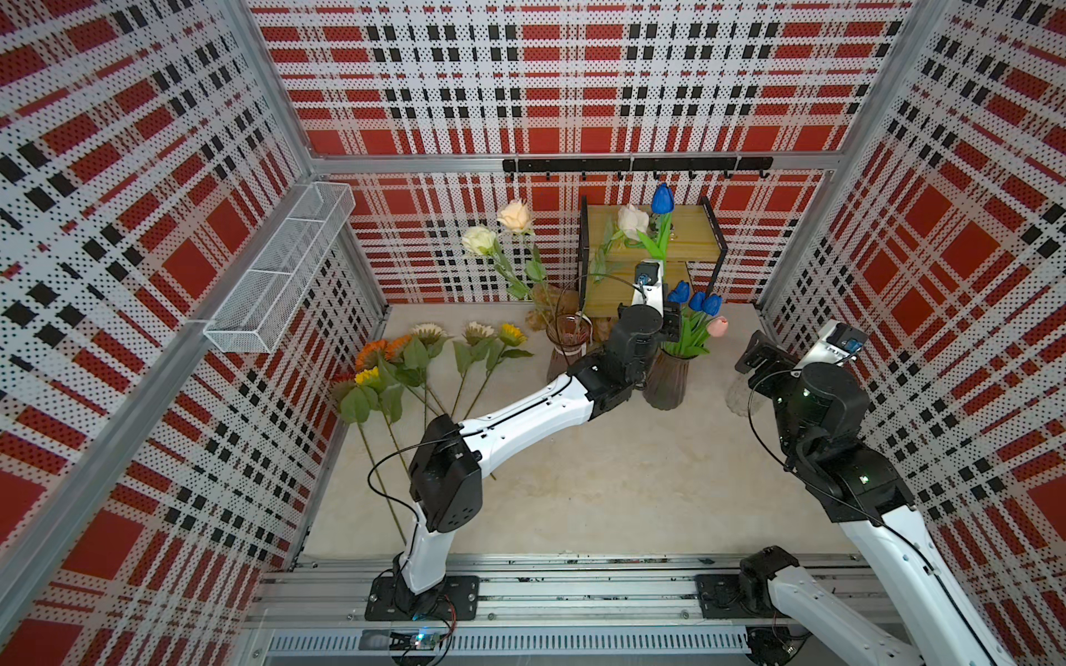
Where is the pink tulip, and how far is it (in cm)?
(717, 327), 76.9 cm
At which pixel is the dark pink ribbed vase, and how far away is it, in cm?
(668, 393), 96.1 cm
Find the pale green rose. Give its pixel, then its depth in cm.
(479, 239), 80.1 cm
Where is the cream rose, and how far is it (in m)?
(517, 215), 0.780 m
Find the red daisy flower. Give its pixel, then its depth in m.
(340, 383), 1.008 m
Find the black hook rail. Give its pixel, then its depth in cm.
(727, 165), 90.6 cm
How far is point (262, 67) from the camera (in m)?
0.76
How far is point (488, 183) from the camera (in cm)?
98.1
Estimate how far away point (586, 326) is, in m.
0.92
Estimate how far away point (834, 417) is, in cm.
44.7
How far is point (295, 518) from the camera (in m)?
0.88
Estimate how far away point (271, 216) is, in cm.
80.5
